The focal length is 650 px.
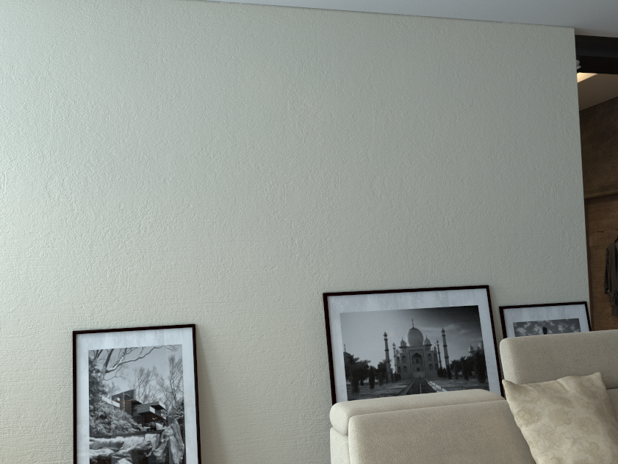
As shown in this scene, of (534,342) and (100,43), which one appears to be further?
(100,43)

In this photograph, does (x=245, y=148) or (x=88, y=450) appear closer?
(x=88, y=450)

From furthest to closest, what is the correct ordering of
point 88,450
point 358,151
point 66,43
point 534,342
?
1. point 358,151
2. point 66,43
3. point 88,450
4. point 534,342

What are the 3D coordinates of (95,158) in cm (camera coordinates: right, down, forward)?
(-126, -44, 389)

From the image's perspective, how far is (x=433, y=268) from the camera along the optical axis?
4.39m

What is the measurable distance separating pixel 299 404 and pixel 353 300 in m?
0.74

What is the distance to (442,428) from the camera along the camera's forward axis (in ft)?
8.58

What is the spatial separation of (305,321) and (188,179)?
1.15 metres

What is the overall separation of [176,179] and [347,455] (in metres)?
2.08

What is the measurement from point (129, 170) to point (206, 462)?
1.82 meters

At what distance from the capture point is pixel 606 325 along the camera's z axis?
7.22 m

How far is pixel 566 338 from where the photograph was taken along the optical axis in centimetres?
294

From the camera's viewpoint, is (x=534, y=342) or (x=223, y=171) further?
(x=223, y=171)

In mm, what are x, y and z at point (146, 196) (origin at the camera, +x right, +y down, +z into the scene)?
(-979, -212, 3949)

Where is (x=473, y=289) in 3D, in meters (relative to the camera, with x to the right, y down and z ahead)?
(1.12, 0.39, 4.43)

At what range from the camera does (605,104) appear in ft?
23.1

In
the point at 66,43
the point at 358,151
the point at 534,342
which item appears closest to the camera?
the point at 534,342

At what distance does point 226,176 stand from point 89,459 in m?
1.83

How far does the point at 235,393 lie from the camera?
4001 millimetres

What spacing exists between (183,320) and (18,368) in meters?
0.95

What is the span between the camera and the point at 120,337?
12.6 ft

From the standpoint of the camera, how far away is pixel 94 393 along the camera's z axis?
3.73 metres

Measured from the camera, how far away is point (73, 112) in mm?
3878
